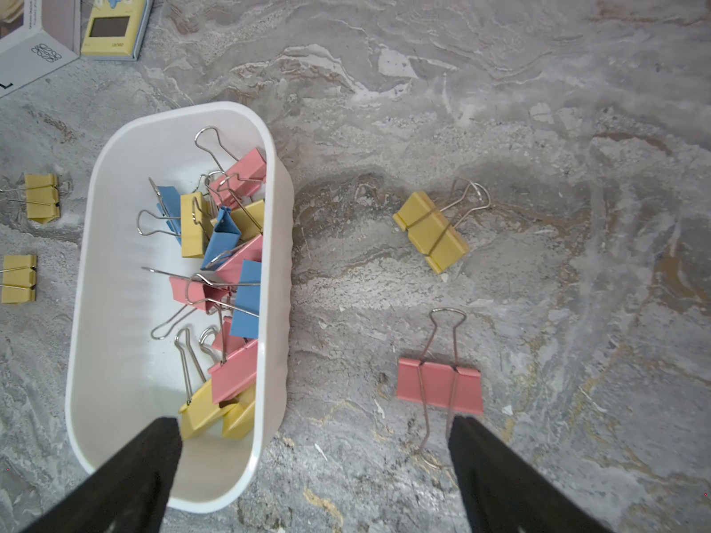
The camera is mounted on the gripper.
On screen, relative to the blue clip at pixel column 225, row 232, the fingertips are lower.
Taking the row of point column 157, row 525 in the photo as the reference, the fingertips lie above it.
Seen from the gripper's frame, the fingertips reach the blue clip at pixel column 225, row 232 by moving 7.3 cm to the left, 0.4 cm up and 15.5 cm forward.
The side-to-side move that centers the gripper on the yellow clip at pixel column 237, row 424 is 6.1 cm to the left.
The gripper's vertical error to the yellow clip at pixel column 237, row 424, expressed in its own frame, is 11.4 cm down.
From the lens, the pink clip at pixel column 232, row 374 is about 22.0 cm away.
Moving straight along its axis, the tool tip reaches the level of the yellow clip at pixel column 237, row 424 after 8.7 cm.
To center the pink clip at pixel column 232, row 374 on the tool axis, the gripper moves 6.4 cm to the left and 7.9 cm down.
